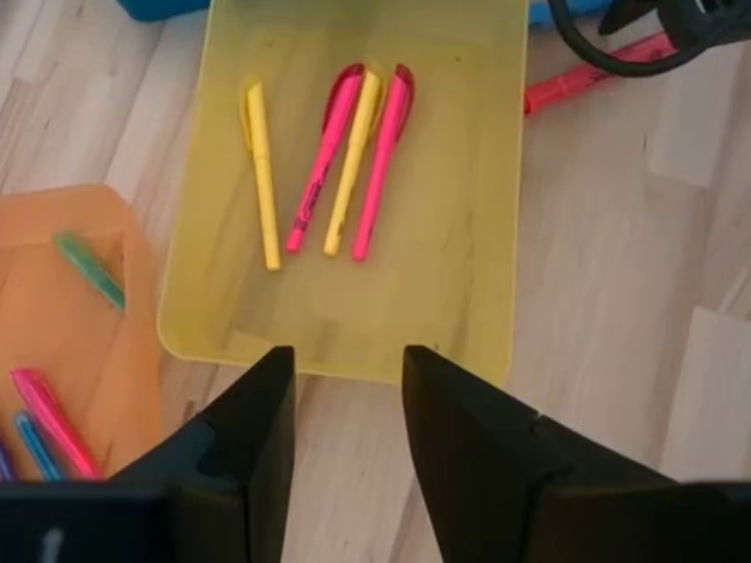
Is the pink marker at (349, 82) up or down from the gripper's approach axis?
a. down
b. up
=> b
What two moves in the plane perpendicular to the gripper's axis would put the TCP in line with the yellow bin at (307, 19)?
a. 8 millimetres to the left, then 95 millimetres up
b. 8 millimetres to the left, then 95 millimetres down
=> a
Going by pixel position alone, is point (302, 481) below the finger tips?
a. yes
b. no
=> a
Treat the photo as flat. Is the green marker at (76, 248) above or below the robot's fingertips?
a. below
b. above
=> b
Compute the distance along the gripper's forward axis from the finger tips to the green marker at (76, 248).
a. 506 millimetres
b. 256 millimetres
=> b
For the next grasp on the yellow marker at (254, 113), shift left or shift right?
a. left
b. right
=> a
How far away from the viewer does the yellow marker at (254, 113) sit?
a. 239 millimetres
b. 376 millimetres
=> b
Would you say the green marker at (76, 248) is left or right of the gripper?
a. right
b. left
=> b
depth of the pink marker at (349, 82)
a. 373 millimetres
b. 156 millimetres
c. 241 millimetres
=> a
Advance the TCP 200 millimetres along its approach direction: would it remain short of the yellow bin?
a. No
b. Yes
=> b
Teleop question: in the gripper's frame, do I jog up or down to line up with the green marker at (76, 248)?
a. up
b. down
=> b
